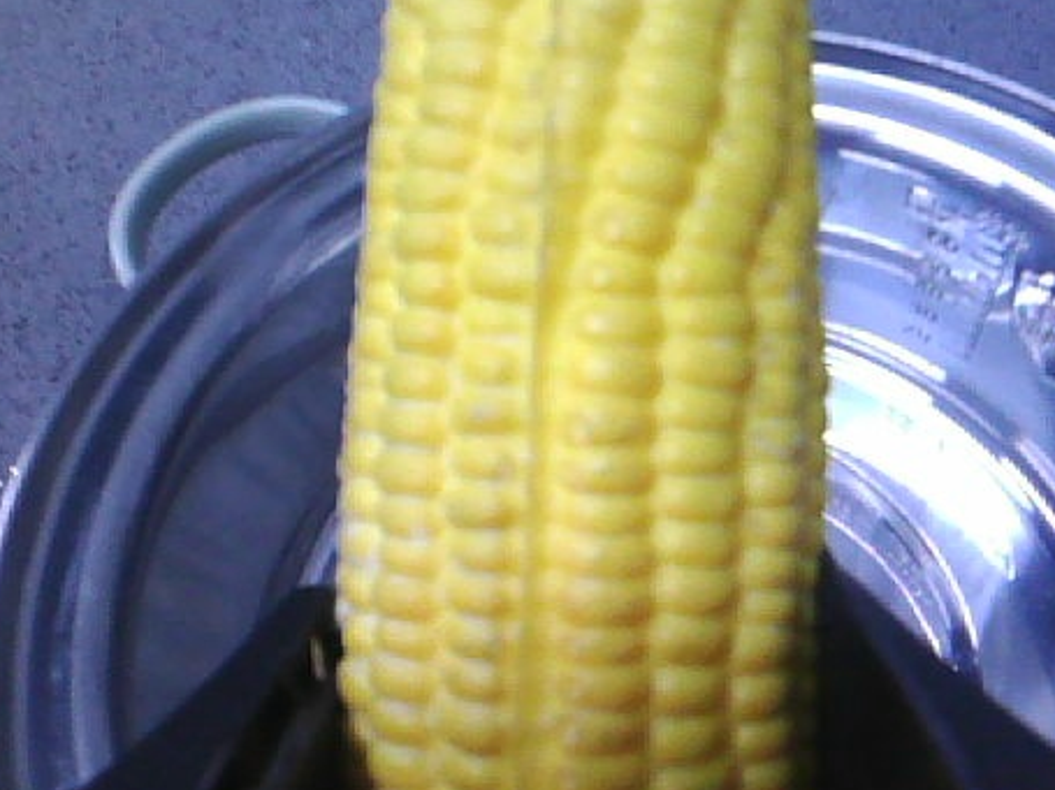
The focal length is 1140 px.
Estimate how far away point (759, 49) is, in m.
0.093
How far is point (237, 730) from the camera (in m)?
0.080
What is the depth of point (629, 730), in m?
0.086
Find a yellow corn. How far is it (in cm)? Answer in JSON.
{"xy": [585, 471], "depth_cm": 8.6}
